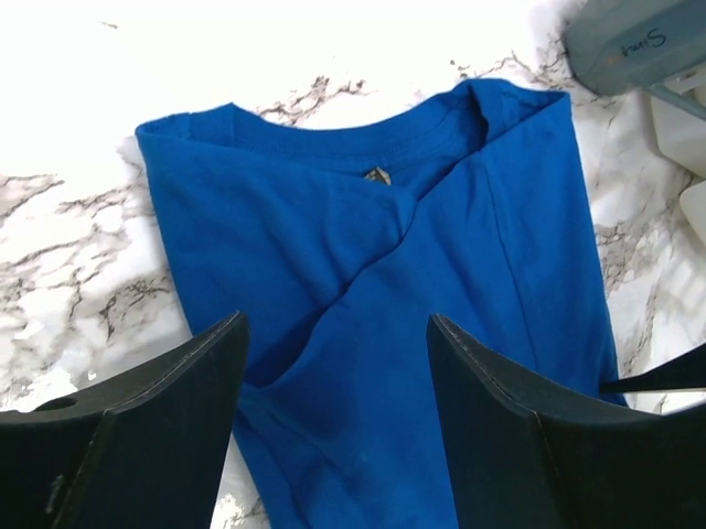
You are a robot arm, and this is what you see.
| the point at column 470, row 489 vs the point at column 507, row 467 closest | The point at column 507, row 467 |
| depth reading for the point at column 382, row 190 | 19.9 centimeters |
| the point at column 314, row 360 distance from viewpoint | 17.8 centimeters |
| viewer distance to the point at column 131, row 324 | 16.0 centimeters |
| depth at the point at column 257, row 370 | 17.5 centimeters |
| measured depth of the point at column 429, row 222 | 21.5 centimeters |
